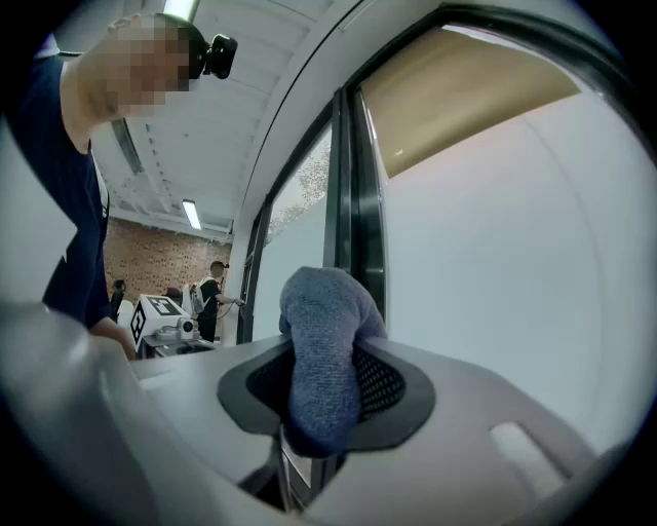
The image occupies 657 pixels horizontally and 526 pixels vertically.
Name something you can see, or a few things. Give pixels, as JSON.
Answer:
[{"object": "cloth", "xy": [323, 361]}]

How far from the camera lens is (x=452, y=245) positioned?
0.776 feet

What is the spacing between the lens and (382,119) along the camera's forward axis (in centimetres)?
38.8

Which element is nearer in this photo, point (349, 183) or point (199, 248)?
point (349, 183)

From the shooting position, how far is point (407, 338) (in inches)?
10.77

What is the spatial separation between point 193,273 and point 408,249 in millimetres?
4325

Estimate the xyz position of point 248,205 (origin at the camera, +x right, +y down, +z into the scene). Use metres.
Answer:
(-1.298, -0.846, 2.313)

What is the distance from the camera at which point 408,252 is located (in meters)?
0.310

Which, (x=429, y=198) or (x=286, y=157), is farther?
(x=286, y=157)

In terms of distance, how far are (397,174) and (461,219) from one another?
20.0cm

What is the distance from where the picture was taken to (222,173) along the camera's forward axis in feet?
5.537

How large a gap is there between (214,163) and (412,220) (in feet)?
7.550

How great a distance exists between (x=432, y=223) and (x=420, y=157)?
16.9 centimetres

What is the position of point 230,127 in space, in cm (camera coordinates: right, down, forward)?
(-94.8, -125.8, 109.0)

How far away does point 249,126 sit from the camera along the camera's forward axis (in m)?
1.113

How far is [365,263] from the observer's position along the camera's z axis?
383 millimetres

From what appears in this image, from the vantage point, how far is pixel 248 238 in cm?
270.4

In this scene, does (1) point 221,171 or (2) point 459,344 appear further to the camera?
(1) point 221,171
